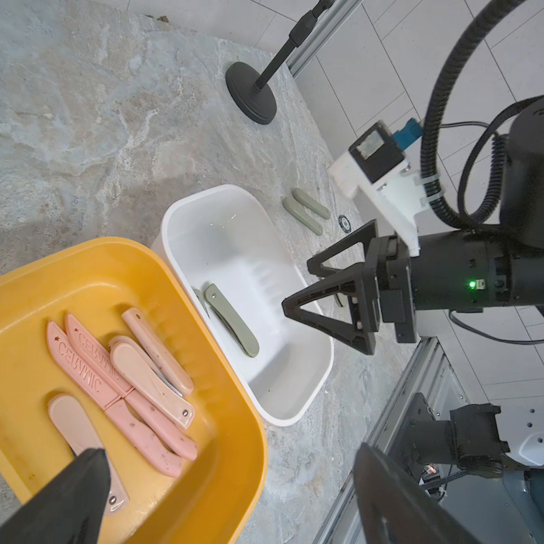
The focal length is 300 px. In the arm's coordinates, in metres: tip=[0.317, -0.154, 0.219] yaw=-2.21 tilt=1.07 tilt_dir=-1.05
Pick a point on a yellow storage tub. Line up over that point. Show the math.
Yellow storage tub: at (2, 376)
Spot straight below the gripper: (84, 450)
Error right in the picture ≈ -0.068 m
Error up in the picture ≈ 0.046 m
Picture right, in the arm's axes = (cos(yaw), sin(yaw)) = (cos(-2.21), sin(-2.21)) = (-0.597, -0.803)
Picture up, in the arm's axes = (-sin(yaw), cos(yaw)) = (0.803, -0.597)
Move = error right · picture right + error up · picture up = -0.068 · (-0.597, -0.803) + 0.046 · (0.803, -0.597) = (0.078, 0.027) m
New position = tip + move = (0.317, -0.154) + (0.078, 0.027) = (0.395, -0.127) m
Length of the move = √(0.078² + 0.027²) = 0.083 m
Already lined up (within 0.02 m)? 0.083 ≥ 0.02, so no
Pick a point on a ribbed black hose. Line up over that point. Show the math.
Ribbed black hose: at (437, 205)
Spot straight below the gripper: (84, 450)
Error right in the picture ≈ 0.143 m
Error up in the picture ≈ 0.138 m
Picture right, in the arm's axes = (cos(yaw), sin(yaw)) = (cos(-2.21), sin(-2.21)) = (-0.597, -0.803)
Picture up, in the arm's axes = (-sin(yaw), cos(yaw)) = (0.803, -0.597)
Move = error right · picture right + error up · picture up = 0.143 · (-0.597, -0.803) + 0.138 · (0.803, -0.597) = (0.025, -0.197) m
New position = tip + move = (0.317, -0.154) + (0.025, -0.197) = (0.342, -0.351) m
Length of the move = √(0.025² + (-0.197)²) = 0.199 m
Already lined up (within 0.02 m)? 0.199 ≥ 0.02, so no
